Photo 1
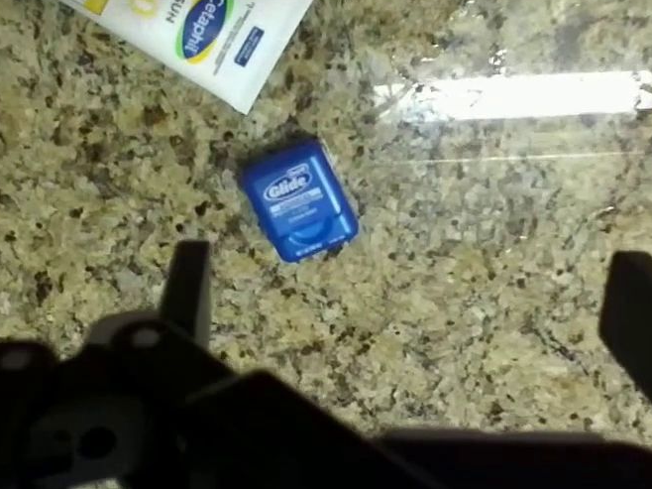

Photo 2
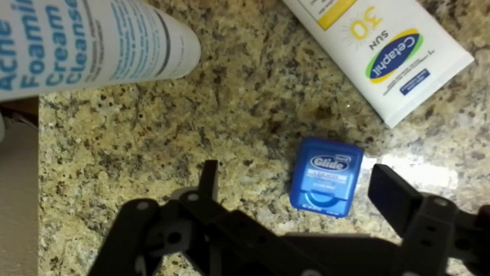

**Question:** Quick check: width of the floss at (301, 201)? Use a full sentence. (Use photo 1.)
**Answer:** The floss at (301, 201) is roughly 4.2 cm across.

